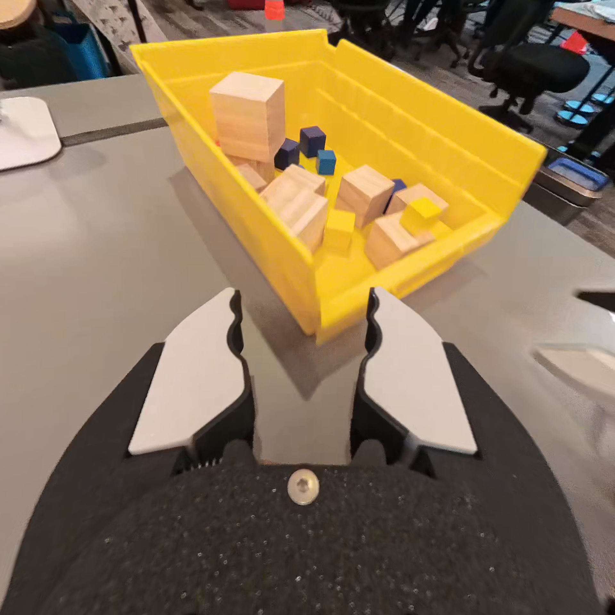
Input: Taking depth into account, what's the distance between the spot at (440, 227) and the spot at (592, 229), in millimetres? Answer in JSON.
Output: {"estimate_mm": 1870}
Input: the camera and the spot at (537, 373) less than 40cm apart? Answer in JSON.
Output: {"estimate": true}
